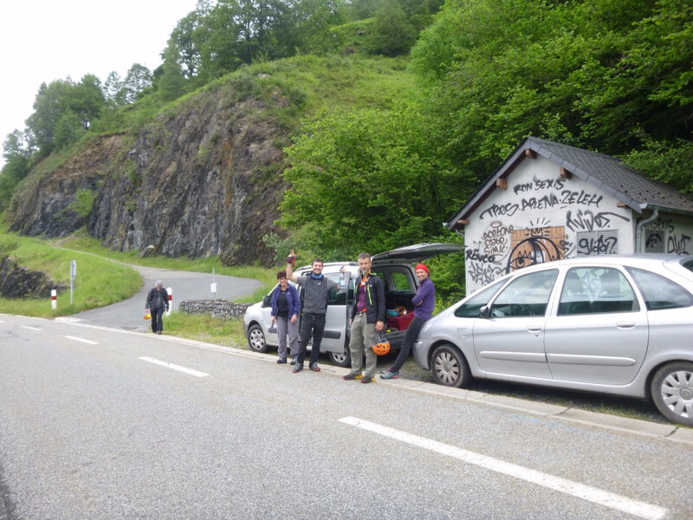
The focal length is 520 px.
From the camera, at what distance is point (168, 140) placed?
48.5 m

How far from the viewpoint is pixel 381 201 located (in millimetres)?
15133

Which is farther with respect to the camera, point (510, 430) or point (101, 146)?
point (101, 146)

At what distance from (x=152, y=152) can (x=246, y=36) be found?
16.3 m

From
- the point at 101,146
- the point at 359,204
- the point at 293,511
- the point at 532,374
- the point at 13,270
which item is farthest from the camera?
the point at 101,146

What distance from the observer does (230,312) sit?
15797mm

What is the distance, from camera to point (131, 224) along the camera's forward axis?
49.2 m

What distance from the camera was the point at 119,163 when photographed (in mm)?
54719

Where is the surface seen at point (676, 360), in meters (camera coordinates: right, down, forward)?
(3.16, 0.97, 5.01)

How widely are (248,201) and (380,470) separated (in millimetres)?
32784

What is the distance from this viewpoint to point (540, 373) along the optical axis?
239 inches

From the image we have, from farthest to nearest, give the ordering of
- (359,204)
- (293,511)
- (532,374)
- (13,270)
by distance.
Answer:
(13,270) → (359,204) → (532,374) → (293,511)

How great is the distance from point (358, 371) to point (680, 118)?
35.3ft

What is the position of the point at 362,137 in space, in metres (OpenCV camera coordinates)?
(0.49, -3.75, 15.97)

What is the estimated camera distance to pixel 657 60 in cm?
1180

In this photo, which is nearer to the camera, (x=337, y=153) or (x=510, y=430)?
(x=510, y=430)

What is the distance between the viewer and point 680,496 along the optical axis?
3.51m

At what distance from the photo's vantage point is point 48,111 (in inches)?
2896

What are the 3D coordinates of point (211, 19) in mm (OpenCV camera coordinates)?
(-14673, -26186, 56906)

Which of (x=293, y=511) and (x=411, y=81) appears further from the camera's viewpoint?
(x=411, y=81)

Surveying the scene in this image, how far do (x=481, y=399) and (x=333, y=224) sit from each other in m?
10.7

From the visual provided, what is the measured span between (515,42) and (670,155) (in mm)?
8750

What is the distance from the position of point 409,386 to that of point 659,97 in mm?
9107
